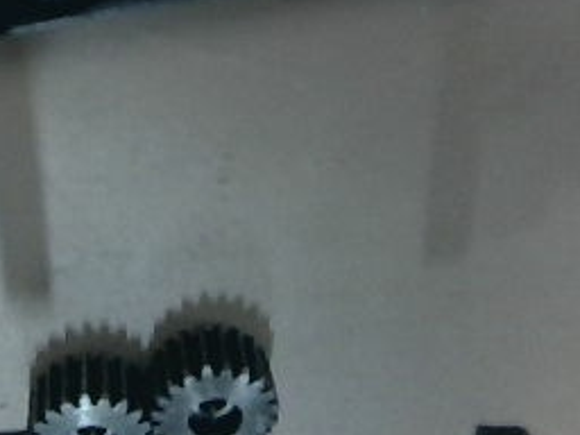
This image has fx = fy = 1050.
### Distance between the spot at [517, 386] and the spot at [266, 5] please
Measure in centimetres. No need to be exact.
around 9 centimetres

### Could you tell me how far apart the spot at [397, 37] and the spot at [105, 248] really are? Measure in centimetres. No need to be exact.
around 6 centimetres

### is the spot at [105, 248] behind the spot at [517, 386] depth-wise
no

